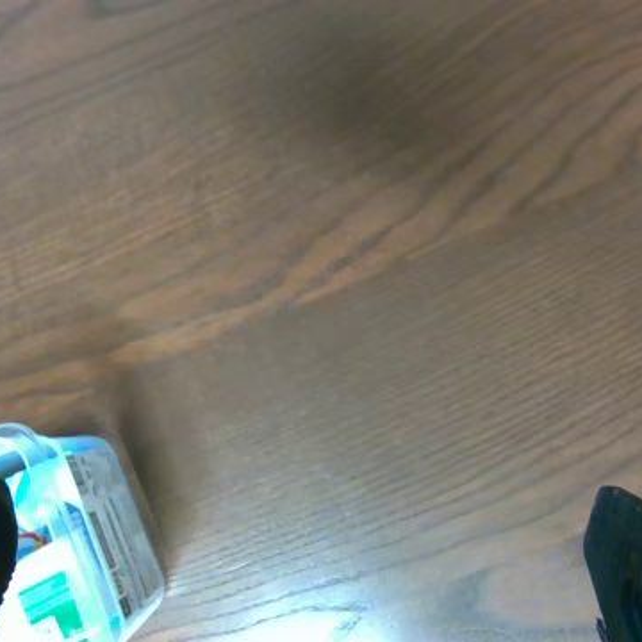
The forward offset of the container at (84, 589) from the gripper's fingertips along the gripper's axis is 0.14m.
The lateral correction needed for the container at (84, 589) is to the left.
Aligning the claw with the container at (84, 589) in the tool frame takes 0.11m to the left and 0.18m down.
